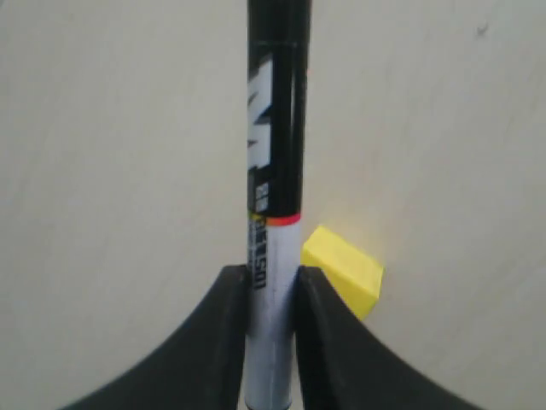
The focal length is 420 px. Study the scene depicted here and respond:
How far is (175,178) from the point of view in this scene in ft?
1.216

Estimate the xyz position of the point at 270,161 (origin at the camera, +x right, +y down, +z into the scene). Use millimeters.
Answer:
(0, -6, 98)

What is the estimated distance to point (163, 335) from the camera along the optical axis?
1.344ft

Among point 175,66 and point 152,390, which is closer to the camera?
point 152,390

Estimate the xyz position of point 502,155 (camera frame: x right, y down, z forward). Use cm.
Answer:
(15.4, -2.0, 28.3)

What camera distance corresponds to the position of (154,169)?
0.376 m

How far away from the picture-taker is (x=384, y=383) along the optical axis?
0.066 metres

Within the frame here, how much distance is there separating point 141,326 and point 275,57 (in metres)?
0.387

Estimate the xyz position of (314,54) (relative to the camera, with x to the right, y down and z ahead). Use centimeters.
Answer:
(3.2, -9.7, 31.0)

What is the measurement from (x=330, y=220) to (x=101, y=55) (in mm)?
246

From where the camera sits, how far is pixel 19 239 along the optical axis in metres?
0.448

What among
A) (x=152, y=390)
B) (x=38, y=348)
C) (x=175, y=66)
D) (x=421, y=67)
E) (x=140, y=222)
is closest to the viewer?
(x=152, y=390)

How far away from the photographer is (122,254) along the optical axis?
40.7 centimetres

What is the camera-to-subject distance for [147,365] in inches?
2.77

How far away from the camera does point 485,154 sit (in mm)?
286

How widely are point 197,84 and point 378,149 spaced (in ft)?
0.510

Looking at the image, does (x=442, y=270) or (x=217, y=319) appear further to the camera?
(x=442, y=270)

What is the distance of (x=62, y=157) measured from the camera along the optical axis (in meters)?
0.408

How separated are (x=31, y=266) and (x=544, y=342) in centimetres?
47.2

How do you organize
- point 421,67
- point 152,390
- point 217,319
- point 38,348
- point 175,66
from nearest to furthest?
point 152,390
point 217,319
point 421,67
point 175,66
point 38,348

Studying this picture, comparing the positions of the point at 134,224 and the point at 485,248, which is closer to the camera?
the point at 485,248

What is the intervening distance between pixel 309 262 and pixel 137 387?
223 mm

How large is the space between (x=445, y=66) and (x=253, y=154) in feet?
0.757
